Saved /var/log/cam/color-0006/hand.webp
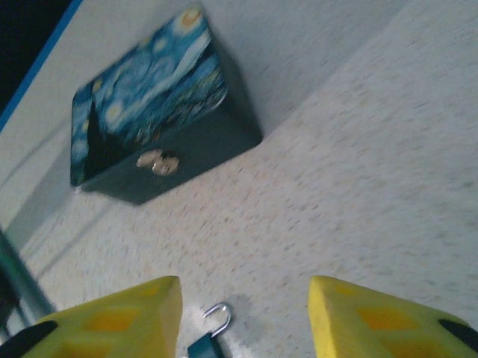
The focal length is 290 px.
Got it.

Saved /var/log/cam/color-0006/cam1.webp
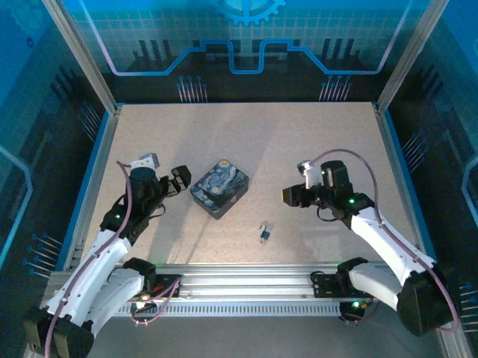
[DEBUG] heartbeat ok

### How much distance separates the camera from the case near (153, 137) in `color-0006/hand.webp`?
Roughly 9 inches from the viewpoint.

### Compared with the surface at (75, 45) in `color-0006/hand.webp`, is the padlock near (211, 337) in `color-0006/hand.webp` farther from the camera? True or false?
False.

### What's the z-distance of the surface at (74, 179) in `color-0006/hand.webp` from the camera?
11 inches or so.

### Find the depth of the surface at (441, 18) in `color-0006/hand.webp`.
Roughly 9 inches.

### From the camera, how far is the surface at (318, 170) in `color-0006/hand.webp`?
Looks like 9 inches.

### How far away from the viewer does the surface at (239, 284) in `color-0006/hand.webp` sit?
Somewhere near 9 inches.

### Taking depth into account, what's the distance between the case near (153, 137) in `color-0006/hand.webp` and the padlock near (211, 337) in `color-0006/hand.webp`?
They're about 7 inches apart.

